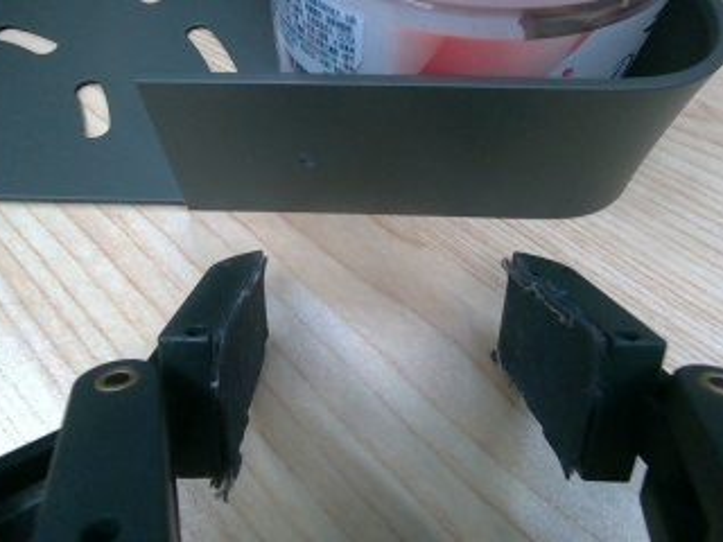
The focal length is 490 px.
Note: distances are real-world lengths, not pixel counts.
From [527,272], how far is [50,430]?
9.8 centimetres

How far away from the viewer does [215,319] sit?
0.07m

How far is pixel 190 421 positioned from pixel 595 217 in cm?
11.0

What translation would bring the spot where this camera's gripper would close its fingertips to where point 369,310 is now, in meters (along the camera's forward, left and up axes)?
(0.001, 0.001, -0.003)

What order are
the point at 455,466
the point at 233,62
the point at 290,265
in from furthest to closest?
the point at 233,62, the point at 290,265, the point at 455,466

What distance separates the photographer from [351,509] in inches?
3.65

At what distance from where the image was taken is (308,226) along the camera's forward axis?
0.12 meters

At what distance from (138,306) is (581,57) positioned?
0.351 ft

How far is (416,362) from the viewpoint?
0.354 ft

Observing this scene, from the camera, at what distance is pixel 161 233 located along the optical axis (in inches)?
4.79

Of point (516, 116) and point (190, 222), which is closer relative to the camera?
point (516, 116)

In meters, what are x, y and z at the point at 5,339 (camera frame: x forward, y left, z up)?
(0.106, 0.080, -0.016)

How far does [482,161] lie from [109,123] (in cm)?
10.6

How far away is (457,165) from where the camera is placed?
0.11 m

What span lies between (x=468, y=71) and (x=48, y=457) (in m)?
0.09

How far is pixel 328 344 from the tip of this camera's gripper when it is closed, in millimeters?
15

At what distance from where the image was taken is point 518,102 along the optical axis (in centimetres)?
9.6

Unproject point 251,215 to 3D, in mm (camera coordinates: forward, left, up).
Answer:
(125, 28, 14)

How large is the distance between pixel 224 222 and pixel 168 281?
0.02m

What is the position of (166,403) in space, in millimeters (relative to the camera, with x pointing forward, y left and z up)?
(65, 26, -18)

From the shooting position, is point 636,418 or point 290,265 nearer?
point 636,418

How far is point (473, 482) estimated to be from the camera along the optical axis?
9.6 cm

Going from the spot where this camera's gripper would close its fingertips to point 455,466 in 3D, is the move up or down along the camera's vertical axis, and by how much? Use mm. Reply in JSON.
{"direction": "down", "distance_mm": 32}

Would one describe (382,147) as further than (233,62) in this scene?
No

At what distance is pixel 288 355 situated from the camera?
10.7 centimetres

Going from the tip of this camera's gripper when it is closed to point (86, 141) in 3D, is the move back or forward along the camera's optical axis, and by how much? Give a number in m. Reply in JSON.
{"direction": "forward", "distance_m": 0.022}

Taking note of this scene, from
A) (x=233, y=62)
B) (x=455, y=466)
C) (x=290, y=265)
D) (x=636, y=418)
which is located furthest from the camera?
(x=233, y=62)
